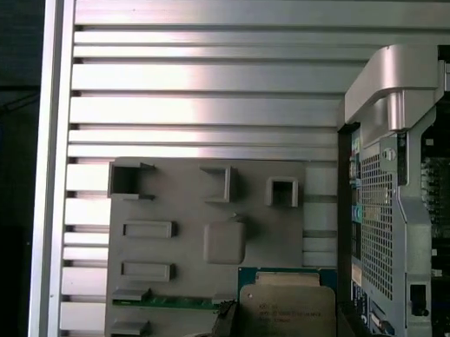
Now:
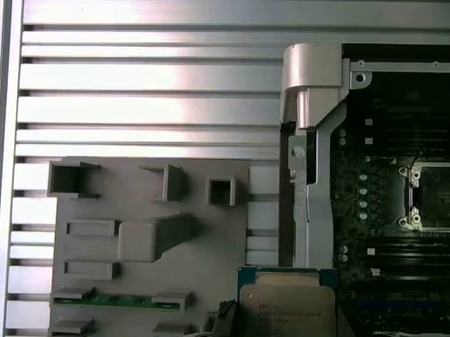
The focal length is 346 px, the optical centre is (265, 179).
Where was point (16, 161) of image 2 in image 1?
[68, 161]
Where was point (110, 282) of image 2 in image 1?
[167, 284]
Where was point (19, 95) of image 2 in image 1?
[71, 95]
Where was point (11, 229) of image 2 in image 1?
[64, 230]
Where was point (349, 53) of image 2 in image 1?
[444, 55]
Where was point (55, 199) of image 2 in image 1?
[109, 200]
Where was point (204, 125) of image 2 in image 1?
[259, 126]
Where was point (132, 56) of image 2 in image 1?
[185, 56]
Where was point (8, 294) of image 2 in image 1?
[61, 295]
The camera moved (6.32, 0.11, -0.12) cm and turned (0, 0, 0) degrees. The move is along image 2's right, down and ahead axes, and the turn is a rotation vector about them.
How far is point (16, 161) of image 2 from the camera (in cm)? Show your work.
Same point in image 1: (68, 161)
Lens distortion: too large to triangulate
Depth ≈ 40.4 cm
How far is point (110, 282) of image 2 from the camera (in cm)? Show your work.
Same point in image 1: (167, 284)
Lens distortion: small
Without the rotation = (167, 284) rotated by (0, 0, 0) degrees = (167, 284)
Disparity in x = 167 − 110 = 57 px
Pixels from centre = 167 − 265 = -98 px
Depth = (focal length × move right − pixels from centre × move ahead) / disparity = (346 × 6.32 − (-98) × (-0.12)) / 57 = (2186.72 − 11.76) / 57 = 2174.96 / 57 = 38.2 cm
